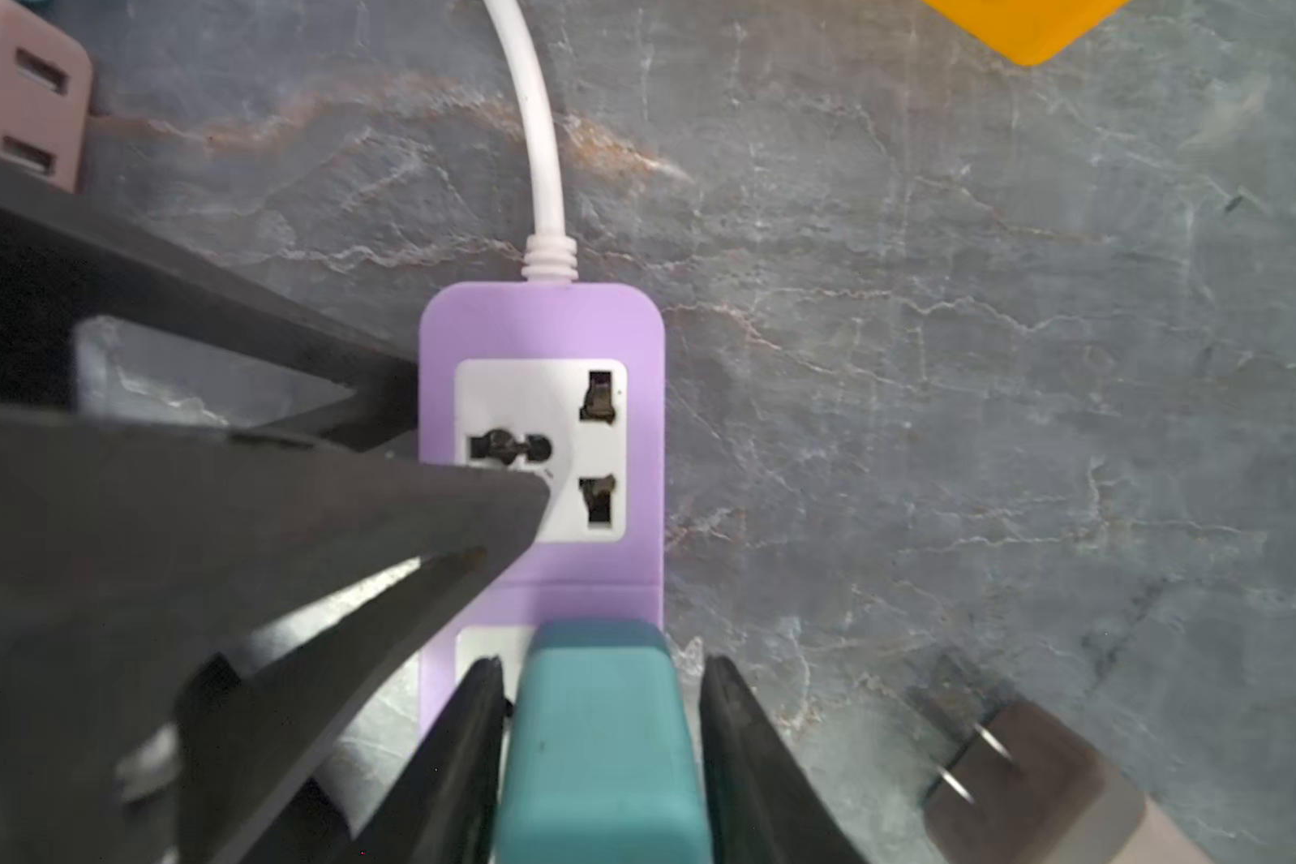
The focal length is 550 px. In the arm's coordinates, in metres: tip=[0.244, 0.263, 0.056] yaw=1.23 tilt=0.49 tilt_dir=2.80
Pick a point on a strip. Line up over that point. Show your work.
Strip: pixel (542, 320)
Going straight down, the gripper lands at: (593, 690)
Gap right in the picture ≈ -0.010 m
Gap up in the picture ≈ 0.060 m
Picture right, in the arm's axes = (cos(yaw), sin(yaw)) = (cos(1.23), sin(1.23)) = (0.334, 0.942)
Picture up, in the arm's axes = (-sin(yaw), cos(yaw)) = (-0.942, 0.334)
Move = gap right × picture right + gap up × picture up = -0.010 × (0.334, 0.942) + 0.060 × (-0.942, 0.334) = (-0.060, 0.011) m
New position = tip + move = (0.244, 0.263) + (-0.060, 0.011) = (0.184, 0.274) m
Length of the move = √((-0.060)² + 0.011²) = 0.061 m
Already lined up (within 0.02 m)? 0.061 ≥ 0.02, so no
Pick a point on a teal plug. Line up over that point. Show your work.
Teal plug: pixel (597, 758)
Going straight down, the gripper lands at: (593, 690)
Gap right in the picture ≈ 0.000 m
Gap up in the picture ≈ 0.002 m
Picture right, in the arm's axes = (cos(yaw), sin(yaw)) = (cos(1.23), sin(1.23)) = (0.334, 0.942)
Picture up, in the arm's axes = (-sin(yaw), cos(yaw)) = (-0.942, 0.334)
Move = gap right × picture right + gap up × picture up = 0.000 × (0.334, 0.942) + 0.002 × (-0.942, 0.334) = (-0.002, 0.001) m
New position = tip + move = (0.244, 0.263) + (-0.002, 0.001) = (0.242, 0.264) m
Length of the move = √((-0.002)² + 0.001²) = 0.002 m
Already lined up (within 0.02 m)? 0.002 < 0.02, so yes
